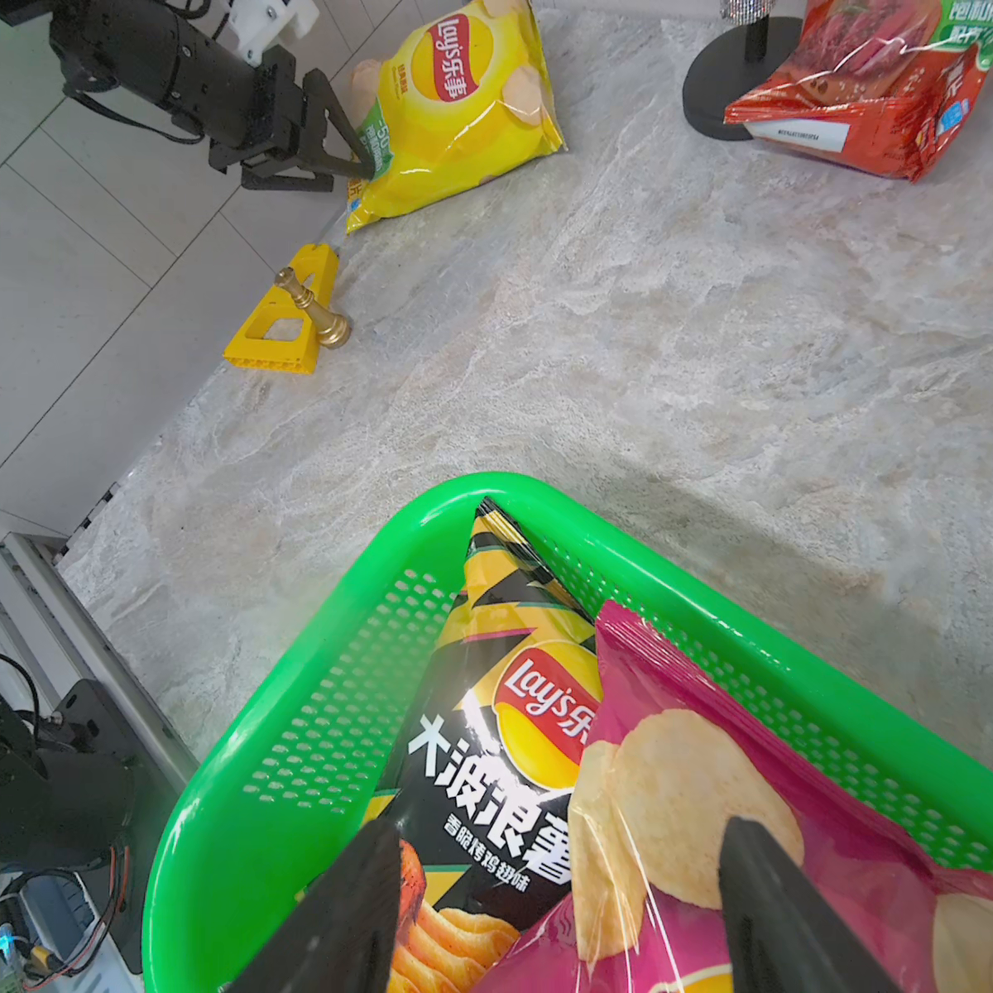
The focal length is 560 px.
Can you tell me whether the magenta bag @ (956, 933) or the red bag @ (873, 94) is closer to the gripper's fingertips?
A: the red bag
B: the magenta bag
B
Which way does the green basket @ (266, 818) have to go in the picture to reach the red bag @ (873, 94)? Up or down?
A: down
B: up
B
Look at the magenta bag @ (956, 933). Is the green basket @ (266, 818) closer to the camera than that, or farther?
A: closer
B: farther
B
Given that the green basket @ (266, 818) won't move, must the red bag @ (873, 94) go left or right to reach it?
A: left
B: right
A
